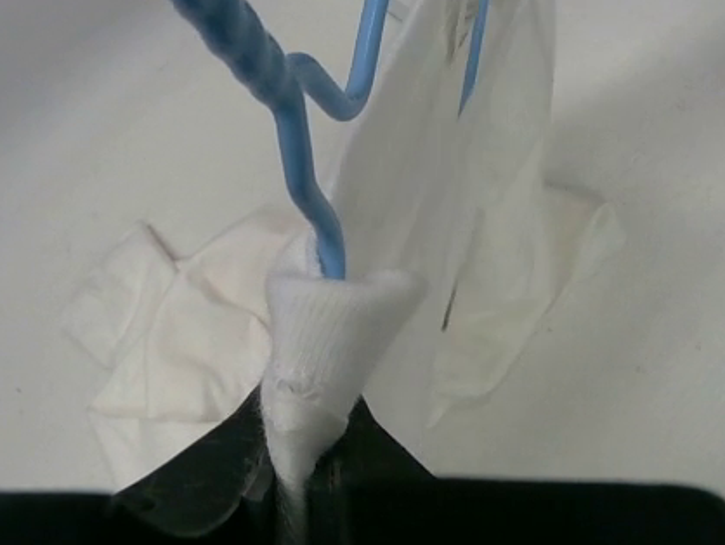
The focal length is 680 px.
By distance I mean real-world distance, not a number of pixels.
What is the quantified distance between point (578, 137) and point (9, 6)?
463 millimetres

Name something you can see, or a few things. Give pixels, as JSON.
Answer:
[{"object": "t-shirt", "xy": [326, 328]}, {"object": "light-blue hanger", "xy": [285, 117]}]

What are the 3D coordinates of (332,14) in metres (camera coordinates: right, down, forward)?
(-0.022, -0.186, 0.497)

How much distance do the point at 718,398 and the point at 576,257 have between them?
11.2cm

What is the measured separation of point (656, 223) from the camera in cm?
41.9

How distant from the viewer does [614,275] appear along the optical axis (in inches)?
16.29

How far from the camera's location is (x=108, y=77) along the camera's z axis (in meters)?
0.52

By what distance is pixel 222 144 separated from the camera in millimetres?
482

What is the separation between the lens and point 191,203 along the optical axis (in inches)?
18.65

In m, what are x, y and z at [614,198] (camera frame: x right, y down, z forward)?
(0.156, -0.045, 0.427)

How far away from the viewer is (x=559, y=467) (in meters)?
0.39

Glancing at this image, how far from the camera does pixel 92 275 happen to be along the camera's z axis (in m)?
0.47

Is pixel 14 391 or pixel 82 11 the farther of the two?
pixel 82 11

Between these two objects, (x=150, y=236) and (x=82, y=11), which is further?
(x=82, y=11)

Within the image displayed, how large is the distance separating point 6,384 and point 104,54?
0.851 feet

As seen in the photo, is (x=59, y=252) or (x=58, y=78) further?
(x=58, y=78)

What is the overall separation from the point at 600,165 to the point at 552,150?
0.103ft

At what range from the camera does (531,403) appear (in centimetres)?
40.1
